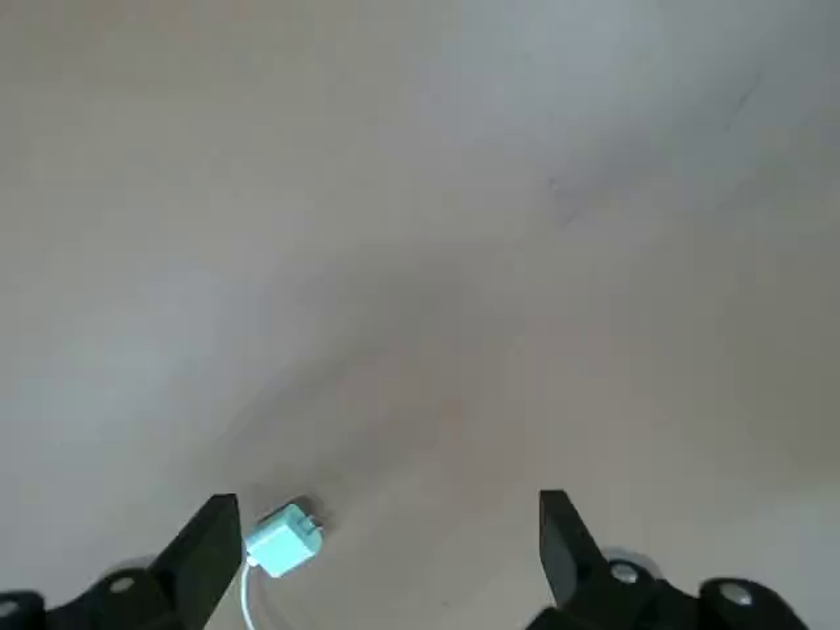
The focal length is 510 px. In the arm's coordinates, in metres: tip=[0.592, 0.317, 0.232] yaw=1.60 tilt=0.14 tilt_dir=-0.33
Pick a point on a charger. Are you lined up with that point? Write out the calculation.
Charger: at (284, 540)
Where the gripper would land: (426, 315)
Error right in the image ≈ -0.113 m
Error up in the image ≈ -0.176 m
Image right, in the arm's axes = (cos(yaw), sin(yaw)) = (cos(1.60), sin(1.60)) = (-0.029, 1.000)
Image up, in the arm's axes = (-sin(yaw), cos(yaw)) = (-1.000, -0.029)
Move = error right * image right + error up * image up = -0.113 * (-0.029, 1.000) + (-0.176) * (-1.000, -0.029) = (0.179, -0.108) m
Target = tip + move = (0.592, 0.317) + (0.179, -0.108) = (0.771, 0.209) m
Length of the move = sqrt(0.179^2 + (-0.108)^2) = 0.209 m
Lined up (within 0.02 m)? 0.209 >= 0.02, so no
